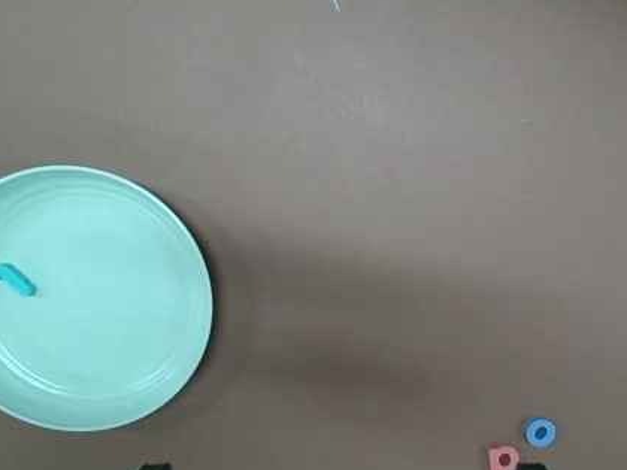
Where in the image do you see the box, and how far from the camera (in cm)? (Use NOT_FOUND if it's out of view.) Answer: NOT_FOUND
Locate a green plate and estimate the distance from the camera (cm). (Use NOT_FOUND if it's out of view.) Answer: (124,339), 46.0 centimeters
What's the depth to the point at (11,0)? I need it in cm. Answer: 44.0 centimeters
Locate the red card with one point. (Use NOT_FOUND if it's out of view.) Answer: NOT_FOUND
